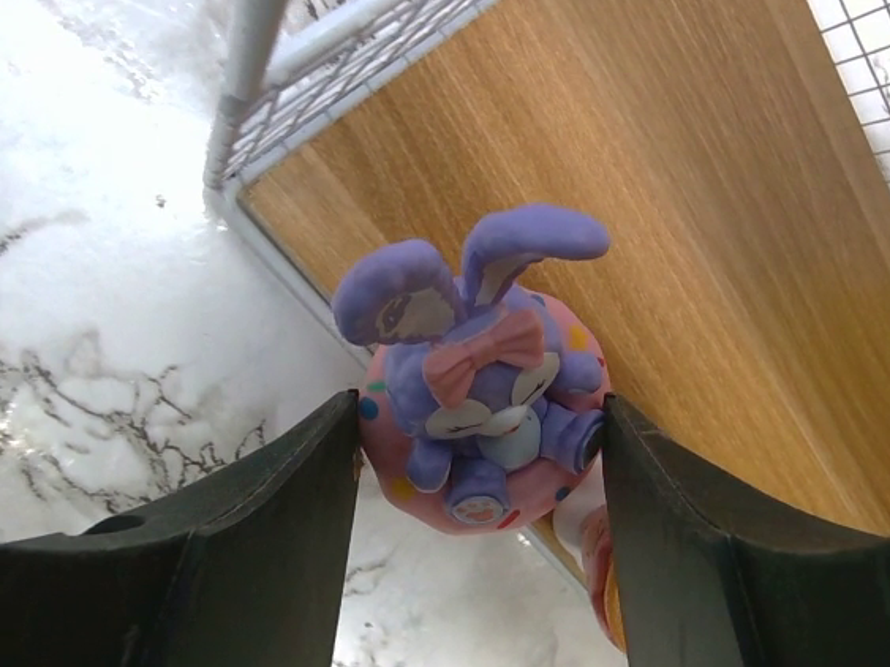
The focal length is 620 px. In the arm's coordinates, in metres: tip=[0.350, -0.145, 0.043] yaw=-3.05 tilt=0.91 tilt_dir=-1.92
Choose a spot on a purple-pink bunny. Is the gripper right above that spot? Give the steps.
Purple-pink bunny: at (479, 357)
Going straight down, the gripper lands at: (483, 411)
Gap right in the image ≈ -0.014 m
Gap up in the image ≈ 0.016 m
Image right, in the arm's axes = (cos(yaw), sin(yaw)) = (cos(-3.05), sin(-3.05)) = (-0.996, -0.091)
Image up, in the arm's axes = (-sin(yaw), cos(yaw)) = (0.091, -0.996)
Move = gap right * image right + gap up * image up = -0.014 * (-0.996, -0.091) + 0.016 * (0.091, -0.996) = (0.015, -0.015) m
New position = tip + move = (0.350, -0.145) + (0.015, -0.015) = (0.365, -0.160) m
Distance to move = sqrt(0.015^2 + (-0.015)^2) = 0.021 m
Lined up (within 0.02 m)? 0.021 >= 0.02, so no
